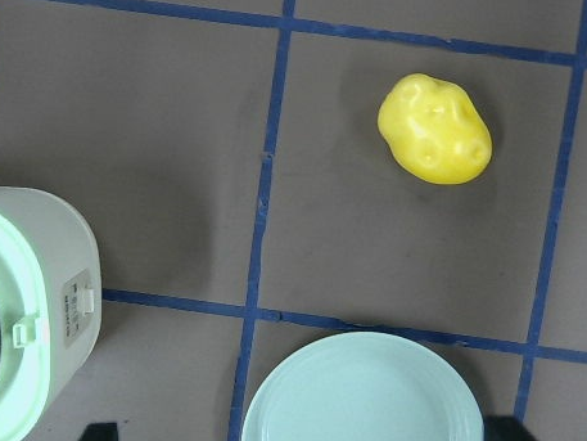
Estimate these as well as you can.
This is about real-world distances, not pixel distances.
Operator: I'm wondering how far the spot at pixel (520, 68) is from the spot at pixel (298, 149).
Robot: 19.0 centimetres
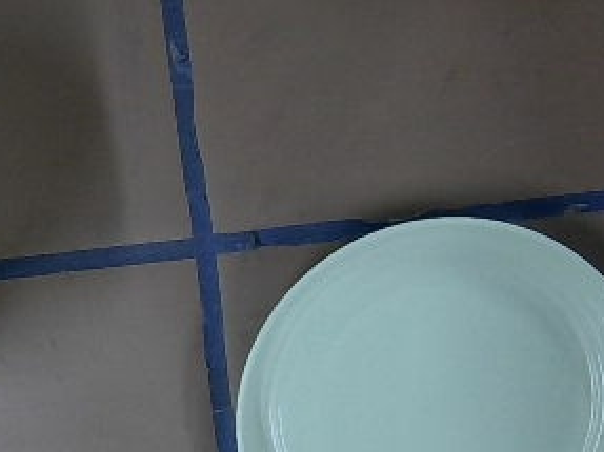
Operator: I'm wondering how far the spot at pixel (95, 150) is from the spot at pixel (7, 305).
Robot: 9.0 centimetres
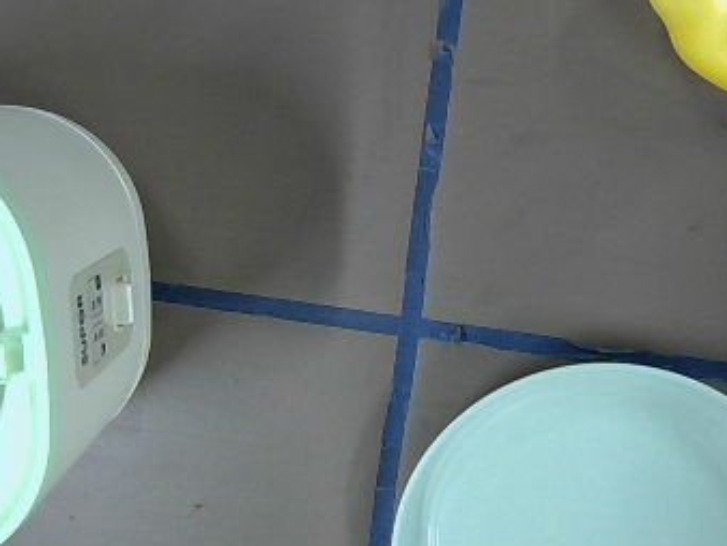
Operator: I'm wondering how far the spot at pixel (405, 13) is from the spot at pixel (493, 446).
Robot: 20.7 centimetres
